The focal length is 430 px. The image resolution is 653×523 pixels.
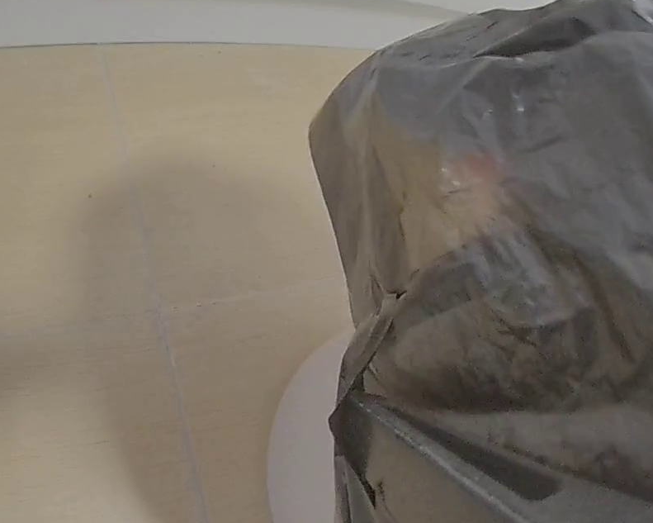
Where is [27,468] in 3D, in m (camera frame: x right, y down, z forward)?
(-0.144, 0.118, 0.180)

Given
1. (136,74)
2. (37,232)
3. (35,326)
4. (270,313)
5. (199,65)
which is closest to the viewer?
(35,326)

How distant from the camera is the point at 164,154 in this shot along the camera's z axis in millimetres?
303

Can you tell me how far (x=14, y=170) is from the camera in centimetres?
23.4

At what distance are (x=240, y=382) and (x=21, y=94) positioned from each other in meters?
0.276

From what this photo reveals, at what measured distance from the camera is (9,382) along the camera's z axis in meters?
0.190

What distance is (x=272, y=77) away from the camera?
403 millimetres

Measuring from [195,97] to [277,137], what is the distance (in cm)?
8.1

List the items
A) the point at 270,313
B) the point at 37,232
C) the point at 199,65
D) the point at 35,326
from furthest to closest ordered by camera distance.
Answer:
the point at 199,65, the point at 270,313, the point at 37,232, the point at 35,326

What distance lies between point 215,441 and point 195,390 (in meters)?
0.033

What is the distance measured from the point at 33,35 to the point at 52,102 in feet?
0.249

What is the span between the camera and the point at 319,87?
428mm

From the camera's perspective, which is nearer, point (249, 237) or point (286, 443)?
point (286, 443)

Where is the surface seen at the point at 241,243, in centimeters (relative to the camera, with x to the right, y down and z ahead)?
(-5.9, -1.2, 30.5)

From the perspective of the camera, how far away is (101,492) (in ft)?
0.647

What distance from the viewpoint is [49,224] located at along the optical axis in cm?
23.6

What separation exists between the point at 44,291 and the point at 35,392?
0.062 m

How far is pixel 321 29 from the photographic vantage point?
17.25 inches

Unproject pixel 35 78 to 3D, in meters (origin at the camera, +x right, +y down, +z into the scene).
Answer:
(-0.229, -0.150, 0.271)

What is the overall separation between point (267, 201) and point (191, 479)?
0.203 m

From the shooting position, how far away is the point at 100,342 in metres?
0.227

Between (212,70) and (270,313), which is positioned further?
(212,70)

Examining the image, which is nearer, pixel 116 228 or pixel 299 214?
pixel 116 228
